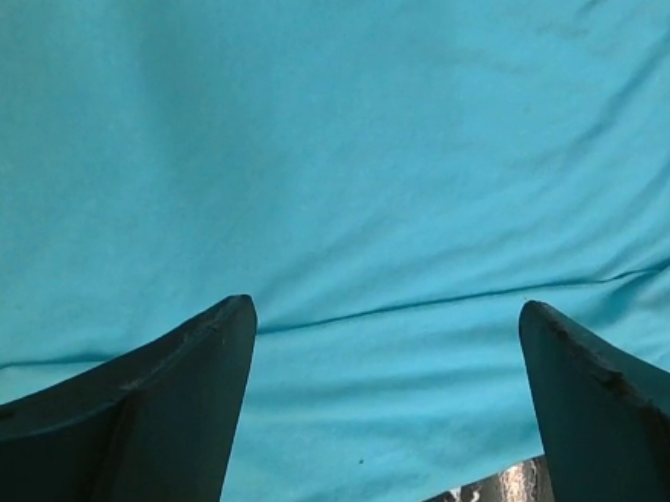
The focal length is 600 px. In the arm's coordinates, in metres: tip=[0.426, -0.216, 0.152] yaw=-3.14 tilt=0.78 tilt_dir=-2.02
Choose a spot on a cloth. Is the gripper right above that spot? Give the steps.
Cloth: at (389, 124)
Spot straight below the gripper: (269, 224)
Gap right in the picture ≈ 0.058 m
Gap up in the picture ≈ 0.046 m
Picture right, in the arm's axes = (cos(yaw), sin(yaw)) = (cos(-3.14), sin(-3.14)) = (-1.000, -0.002)
Picture up, in the arm's axes = (-sin(yaw), cos(yaw)) = (0.002, -1.000)
Move = gap right × picture right + gap up × picture up = 0.058 × (-1.000, -0.002) + 0.046 × (0.002, -1.000) = (-0.058, -0.046) m
Goal = tip + move = (0.426, -0.216) + (-0.058, -0.046) = (0.368, -0.262) m
Distance to move = √((-0.058)² + (-0.046)²) = 0.074 m
Lined up (within 0.02 m)? 0.074 ≥ 0.02, so no
